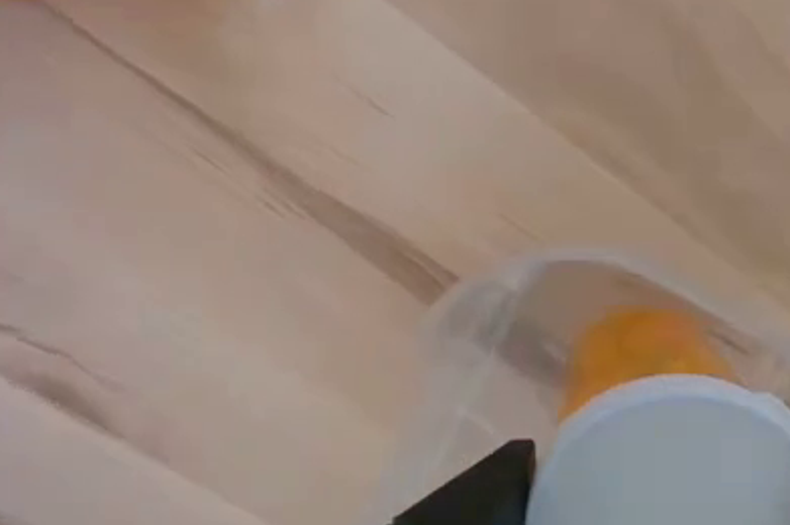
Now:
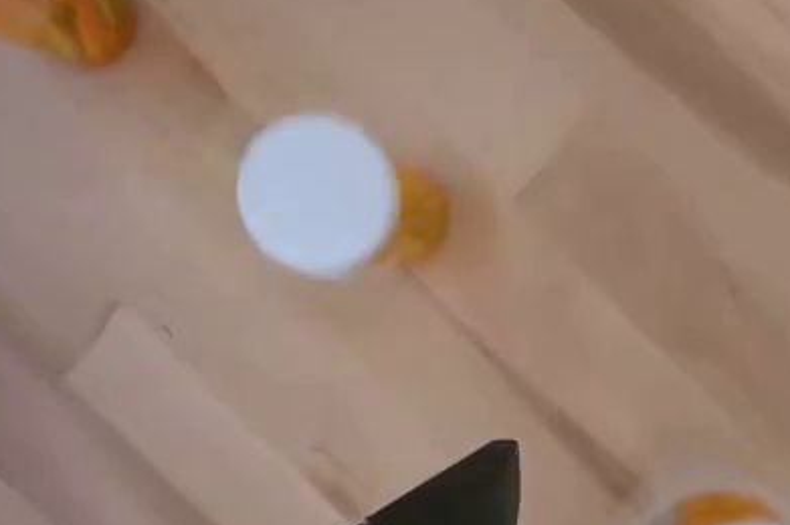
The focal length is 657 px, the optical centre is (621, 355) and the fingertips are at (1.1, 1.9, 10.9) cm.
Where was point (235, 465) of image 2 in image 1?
out of view
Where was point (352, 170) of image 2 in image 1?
out of view
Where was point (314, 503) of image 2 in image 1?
[35, 413]
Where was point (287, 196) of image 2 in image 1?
out of view
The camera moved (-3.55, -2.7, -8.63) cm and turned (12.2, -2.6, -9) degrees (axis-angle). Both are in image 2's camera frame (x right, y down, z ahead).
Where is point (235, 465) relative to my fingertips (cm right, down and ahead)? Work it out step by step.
In image 1: out of view, so can't triangulate
Depth by eye: about 26.4 cm
Right of the camera: about -15.7 cm
Down from the camera: about 4.5 cm
From the fingertips = (right, down, depth) - fingertips = (-15.7, 4.5, 26.4) - (1.1, 1.9, 10.9) = (-16.8, 2.6, 15.5) cm
Would closing now pinch that exact spot? no
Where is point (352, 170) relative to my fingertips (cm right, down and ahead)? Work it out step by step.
In image 1: out of view, so can't triangulate
Depth by eye: about 18.3 cm
Right of the camera = (x - centre x) * depth / focal length = (352 - 621) * 18.3 / 657 = -7.5 cm
Down from the camera = (y - centre y) * depth / focal length = (170 - 355) * 18.3 / 657 = -5.2 cm
From the fingertips = (right, down, depth) - fingertips = (-7.5, -5.2, 18.3) - (1.1, 1.9, 10.9) = (-8.6, -7.1, 7.4) cm
Would closing now pinch that exact spot? no
